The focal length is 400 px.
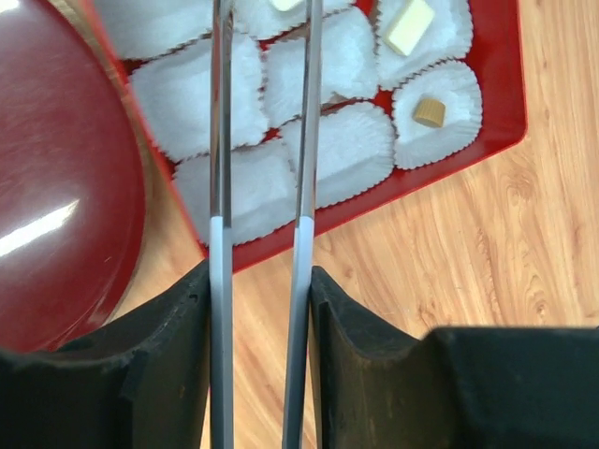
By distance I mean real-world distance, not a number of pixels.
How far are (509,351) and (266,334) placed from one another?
330 millimetres

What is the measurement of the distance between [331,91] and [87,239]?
0.651ft

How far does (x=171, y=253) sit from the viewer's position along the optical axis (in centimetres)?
29.8

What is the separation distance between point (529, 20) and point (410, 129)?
14.7 cm

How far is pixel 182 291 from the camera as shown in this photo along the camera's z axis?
0.373 ft

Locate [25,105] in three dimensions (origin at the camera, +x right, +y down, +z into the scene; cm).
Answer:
(-16.7, -7.3, 23.3)

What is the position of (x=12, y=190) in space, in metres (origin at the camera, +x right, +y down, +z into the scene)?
(-0.183, -0.022, 0.245)

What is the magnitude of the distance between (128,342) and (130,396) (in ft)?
0.061

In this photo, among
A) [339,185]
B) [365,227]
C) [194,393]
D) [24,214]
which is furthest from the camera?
[365,227]

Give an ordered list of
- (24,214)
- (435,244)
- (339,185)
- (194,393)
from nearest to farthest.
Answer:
(194,393)
(24,214)
(339,185)
(435,244)

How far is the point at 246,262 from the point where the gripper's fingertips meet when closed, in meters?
0.116

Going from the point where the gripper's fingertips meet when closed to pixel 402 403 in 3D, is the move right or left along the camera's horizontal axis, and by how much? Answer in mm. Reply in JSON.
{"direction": "right", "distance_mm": 26}

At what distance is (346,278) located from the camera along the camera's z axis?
0.360m

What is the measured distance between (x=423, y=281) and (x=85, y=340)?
353mm

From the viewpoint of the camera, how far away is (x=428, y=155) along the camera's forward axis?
12.58 inches

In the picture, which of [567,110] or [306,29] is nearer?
[306,29]

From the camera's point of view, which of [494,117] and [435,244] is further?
[435,244]

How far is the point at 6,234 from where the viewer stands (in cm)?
25.1

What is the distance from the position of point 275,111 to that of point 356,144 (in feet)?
0.217

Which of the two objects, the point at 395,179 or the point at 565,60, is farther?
the point at 565,60

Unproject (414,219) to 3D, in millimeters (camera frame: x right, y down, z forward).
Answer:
(102, -5, 365)

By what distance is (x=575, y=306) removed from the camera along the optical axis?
48.1 cm

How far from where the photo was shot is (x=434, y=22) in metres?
0.291

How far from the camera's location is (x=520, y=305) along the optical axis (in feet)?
1.475

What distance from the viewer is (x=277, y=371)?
36.6 centimetres

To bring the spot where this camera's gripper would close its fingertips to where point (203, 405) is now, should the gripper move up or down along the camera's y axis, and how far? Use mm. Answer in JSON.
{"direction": "down", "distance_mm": 37}

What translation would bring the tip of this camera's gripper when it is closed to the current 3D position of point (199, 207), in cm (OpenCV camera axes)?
(-5.8, -3.0, 13.9)
